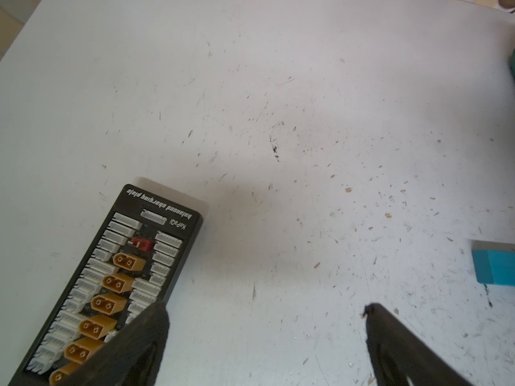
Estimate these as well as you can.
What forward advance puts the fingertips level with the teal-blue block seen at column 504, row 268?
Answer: Approx. 0.085 meters
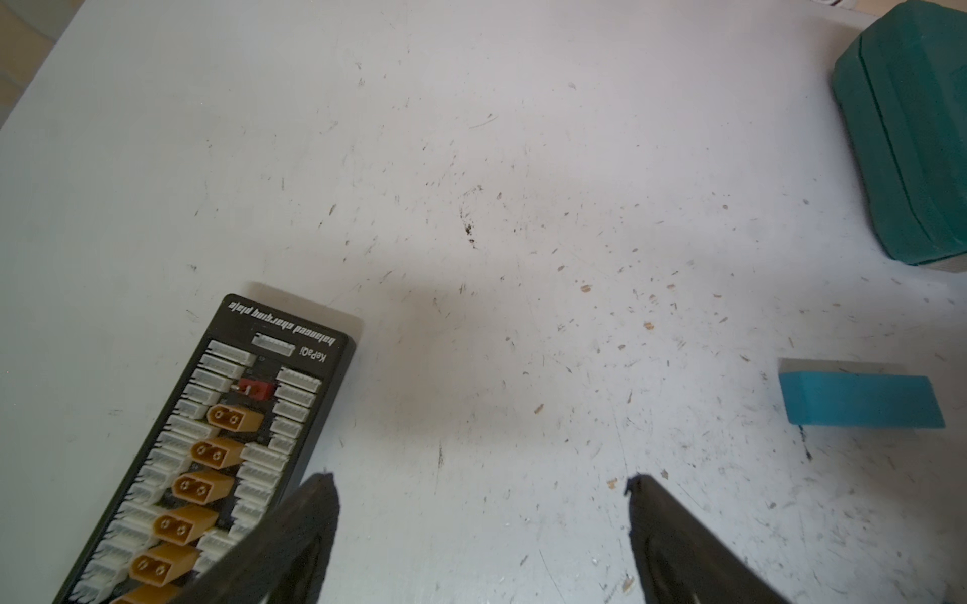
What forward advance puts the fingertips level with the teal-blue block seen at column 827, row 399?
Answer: Approx. 0.092 meters
